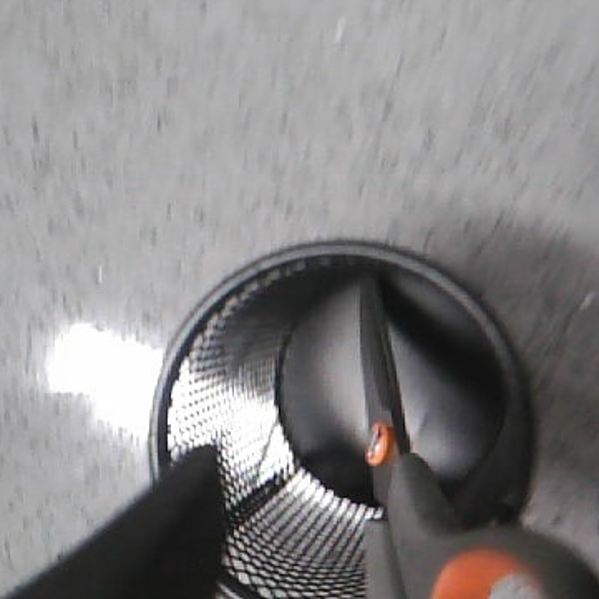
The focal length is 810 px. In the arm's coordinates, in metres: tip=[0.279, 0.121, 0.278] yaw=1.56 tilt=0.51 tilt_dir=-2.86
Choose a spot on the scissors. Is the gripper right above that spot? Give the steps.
Scissors: at (435, 571)
Spot straight below the gripper: (425, 497)
Error right in the image ≈ 0.005 m
Error up in the image ≈ -0.005 m
Image right, in the arm's axes = (cos(yaw), sin(yaw)) = (cos(1.56), sin(1.56)) = (0.011, 1.000)
Image up, in the arm's axes = (-sin(yaw), cos(yaw)) = (-1.000, 0.011)
Move = error right × image right + error up × image up = 0.005 × (0.011, 1.000) + (-0.005) × (-1.000, 0.011) = (0.005, 0.005) m
New position = tip + move = (0.279, 0.121) + (0.005, 0.005) = (0.284, 0.126) m
Length of the move = √(0.005² + 0.005²) = 0.007 m
Lined up (within 0.02 m)? 0.007 < 0.02, so yes
